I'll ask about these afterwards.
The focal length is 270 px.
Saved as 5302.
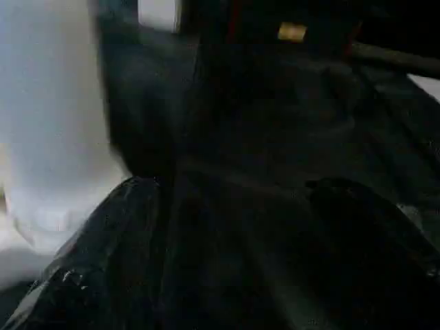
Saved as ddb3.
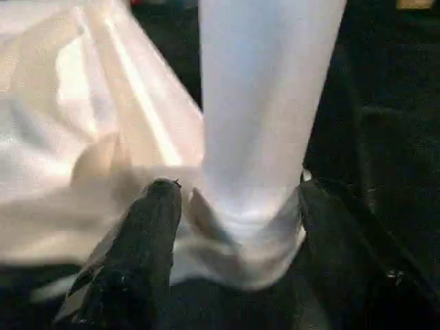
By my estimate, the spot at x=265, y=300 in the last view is 14.9 centimeters from the camera.
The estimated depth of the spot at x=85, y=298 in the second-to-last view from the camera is 5.2 centimeters.
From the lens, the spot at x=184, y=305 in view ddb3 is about 14.8 centimeters away.
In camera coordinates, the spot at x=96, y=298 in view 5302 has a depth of 5.3 centimeters.
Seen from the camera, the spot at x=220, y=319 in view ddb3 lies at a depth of 15.0 centimeters.
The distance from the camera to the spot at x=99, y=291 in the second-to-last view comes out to 5.4 centimeters.
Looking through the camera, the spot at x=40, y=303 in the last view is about 15.6 centimeters away.
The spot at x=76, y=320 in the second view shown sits 5.3 centimeters from the camera.
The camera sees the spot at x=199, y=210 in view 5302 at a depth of 21.5 centimeters.
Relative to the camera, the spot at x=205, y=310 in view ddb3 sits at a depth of 14.9 centimeters.
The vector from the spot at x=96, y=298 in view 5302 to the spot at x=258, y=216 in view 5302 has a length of 17.8 centimeters.
